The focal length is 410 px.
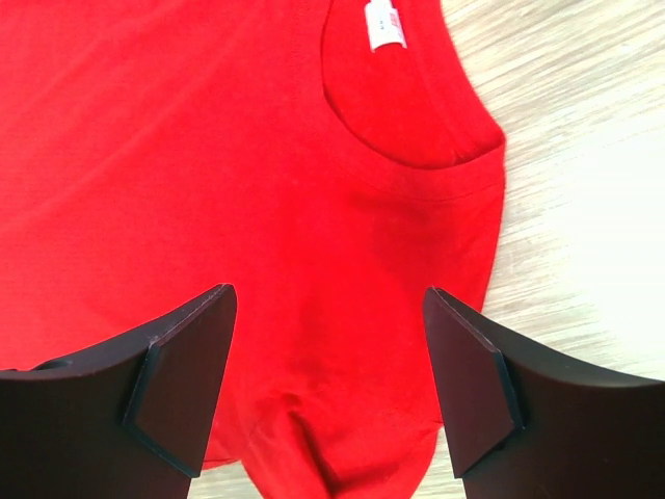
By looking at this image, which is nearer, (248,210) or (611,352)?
(611,352)

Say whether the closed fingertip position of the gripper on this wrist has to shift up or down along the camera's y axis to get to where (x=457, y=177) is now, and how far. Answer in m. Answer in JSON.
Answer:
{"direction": "up", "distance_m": 0.060}

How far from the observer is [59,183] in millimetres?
365

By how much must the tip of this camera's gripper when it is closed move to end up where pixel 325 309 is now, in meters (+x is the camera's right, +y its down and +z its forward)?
(-0.003, 0.023, 0.130)

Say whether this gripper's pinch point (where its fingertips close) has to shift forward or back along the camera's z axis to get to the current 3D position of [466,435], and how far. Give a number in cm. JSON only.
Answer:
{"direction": "back", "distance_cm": 4.6}

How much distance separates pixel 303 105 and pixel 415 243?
0.116 metres

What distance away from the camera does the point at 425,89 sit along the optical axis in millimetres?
239

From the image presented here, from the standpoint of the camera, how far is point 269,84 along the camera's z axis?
10.84 inches

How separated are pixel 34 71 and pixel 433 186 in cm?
36.7

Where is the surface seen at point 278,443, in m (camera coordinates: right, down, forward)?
(-0.039, 0.138, 0.288)

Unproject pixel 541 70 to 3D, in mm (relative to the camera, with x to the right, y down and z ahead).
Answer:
(112, -96, 217)

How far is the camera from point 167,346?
0.301 feet

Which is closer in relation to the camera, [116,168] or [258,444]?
[258,444]

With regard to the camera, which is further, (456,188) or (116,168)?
(116,168)

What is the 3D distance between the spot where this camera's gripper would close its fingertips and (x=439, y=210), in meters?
0.122

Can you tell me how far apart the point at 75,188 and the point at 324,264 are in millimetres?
245

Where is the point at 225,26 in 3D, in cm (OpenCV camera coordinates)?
(-7.6, -15.6, 28.3)

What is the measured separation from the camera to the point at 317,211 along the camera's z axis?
0.274 m

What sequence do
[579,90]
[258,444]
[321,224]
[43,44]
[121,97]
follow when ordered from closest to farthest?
[579,90]
[321,224]
[258,444]
[121,97]
[43,44]

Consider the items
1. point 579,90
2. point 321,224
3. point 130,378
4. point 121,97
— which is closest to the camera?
point 130,378

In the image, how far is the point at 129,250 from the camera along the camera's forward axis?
0.342 metres

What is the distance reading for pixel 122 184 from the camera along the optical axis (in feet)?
1.102

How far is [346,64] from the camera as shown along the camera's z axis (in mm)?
254

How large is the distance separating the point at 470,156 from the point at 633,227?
9.2 centimetres

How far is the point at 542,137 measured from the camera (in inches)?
8.71

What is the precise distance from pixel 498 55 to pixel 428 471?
0.261 meters

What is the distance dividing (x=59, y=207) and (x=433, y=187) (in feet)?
1.097
